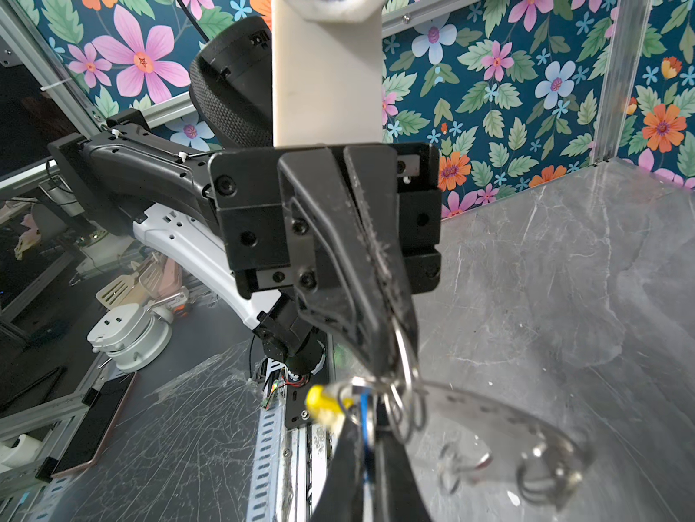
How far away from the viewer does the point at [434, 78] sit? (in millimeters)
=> Approximately 576 millimeters
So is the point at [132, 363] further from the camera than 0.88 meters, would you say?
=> Nope
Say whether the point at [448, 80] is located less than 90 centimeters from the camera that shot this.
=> Yep
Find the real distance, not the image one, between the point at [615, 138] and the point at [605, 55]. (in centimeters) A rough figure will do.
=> Approximately 18 centimeters
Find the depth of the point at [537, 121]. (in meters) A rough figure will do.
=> Approximately 0.64 meters
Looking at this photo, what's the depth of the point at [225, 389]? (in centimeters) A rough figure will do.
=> Approximately 54 centimeters
